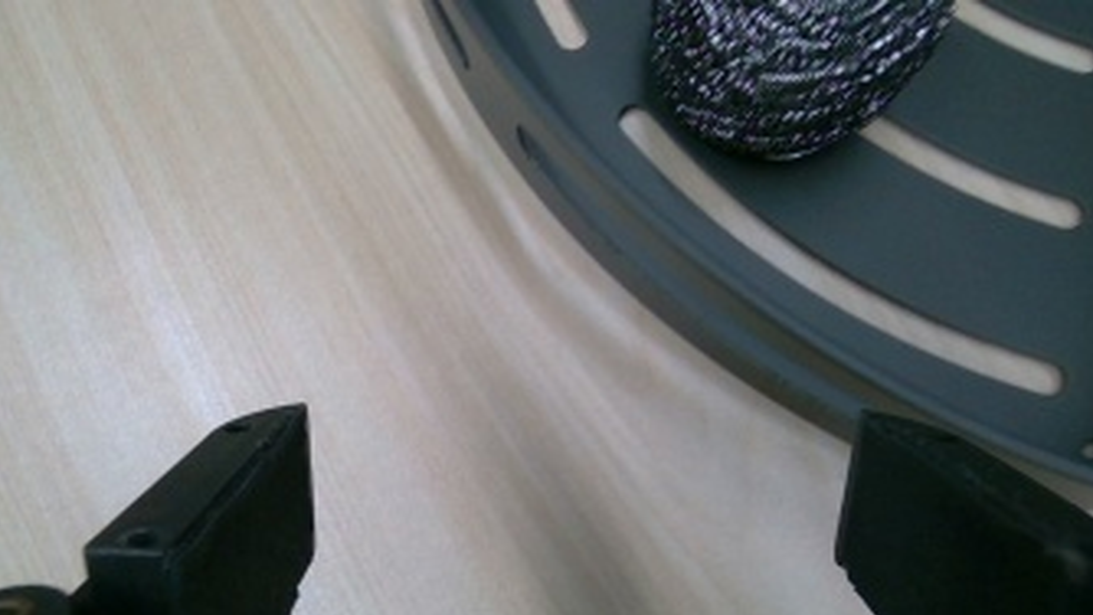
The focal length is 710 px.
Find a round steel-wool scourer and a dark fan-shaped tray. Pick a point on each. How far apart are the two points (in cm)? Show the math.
Round steel-wool scourer: pixel (780, 73), depth ~ 14.0 cm
Dark fan-shaped tray: pixel (1065, 292), depth ~ 16.2 cm
Gap in the image plane ~ 8.4 cm
Depth gap = 16.2 - 14.0 = 2.2 cm
Straight-line distance = sqrt(gap in the image plane**2 + depth gap**2) = sqrt(8.4**2 + 2.2**2) = 8.7 cm
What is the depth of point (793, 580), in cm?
15.6
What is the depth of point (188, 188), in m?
0.18
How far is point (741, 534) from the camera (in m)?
0.16
